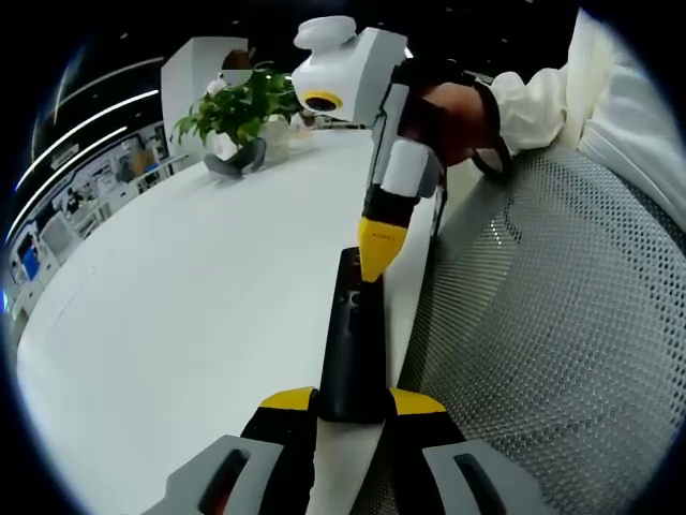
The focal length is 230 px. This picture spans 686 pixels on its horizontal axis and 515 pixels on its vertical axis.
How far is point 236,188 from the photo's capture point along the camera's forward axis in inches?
16.18

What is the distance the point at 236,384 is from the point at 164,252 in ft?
0.830

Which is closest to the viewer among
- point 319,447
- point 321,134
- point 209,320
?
point 319,447

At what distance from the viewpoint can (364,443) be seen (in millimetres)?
98

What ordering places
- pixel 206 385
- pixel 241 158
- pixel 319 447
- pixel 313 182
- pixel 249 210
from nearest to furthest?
pixel 319 447
pixel 206 385
pixel 249 210
pixel 313 182
pixel 241 158

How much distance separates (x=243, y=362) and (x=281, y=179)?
1.302ft

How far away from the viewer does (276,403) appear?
0.273 ft

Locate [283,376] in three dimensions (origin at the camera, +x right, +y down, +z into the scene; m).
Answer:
(-0.045, 0.064, 0.130)

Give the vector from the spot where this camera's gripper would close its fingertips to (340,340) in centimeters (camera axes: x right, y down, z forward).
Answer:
(-0.6, -1.1, 0.9)

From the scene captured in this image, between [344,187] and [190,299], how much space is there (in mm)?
299

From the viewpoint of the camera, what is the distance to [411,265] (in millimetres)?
211

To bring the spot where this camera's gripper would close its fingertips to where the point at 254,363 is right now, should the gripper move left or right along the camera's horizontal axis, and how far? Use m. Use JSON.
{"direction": "left", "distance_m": 0.065}

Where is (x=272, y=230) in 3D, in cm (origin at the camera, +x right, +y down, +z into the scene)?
(-10.1, -5.6, 26.4)

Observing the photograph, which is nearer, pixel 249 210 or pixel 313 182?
pixel 249 210

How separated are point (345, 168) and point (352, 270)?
1.210 feet

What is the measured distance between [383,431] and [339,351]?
0.054 m

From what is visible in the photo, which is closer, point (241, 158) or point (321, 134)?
point (241, 158)

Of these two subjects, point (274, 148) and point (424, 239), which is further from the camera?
point (274, 148)

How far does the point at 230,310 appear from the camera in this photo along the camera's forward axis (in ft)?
0.554

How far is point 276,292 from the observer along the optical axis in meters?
0.185

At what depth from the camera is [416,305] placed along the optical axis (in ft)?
0.572

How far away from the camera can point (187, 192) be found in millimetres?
449

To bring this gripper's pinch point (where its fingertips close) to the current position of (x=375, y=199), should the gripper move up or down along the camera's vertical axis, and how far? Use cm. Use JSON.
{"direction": "up", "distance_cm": 9.7}

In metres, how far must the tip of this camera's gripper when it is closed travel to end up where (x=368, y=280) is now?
0.062

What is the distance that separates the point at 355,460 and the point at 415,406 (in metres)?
0.048

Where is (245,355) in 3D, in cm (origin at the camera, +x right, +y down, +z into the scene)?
(-7.6, 5.6, 13.9)

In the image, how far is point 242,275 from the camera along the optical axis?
20.3 centimetres
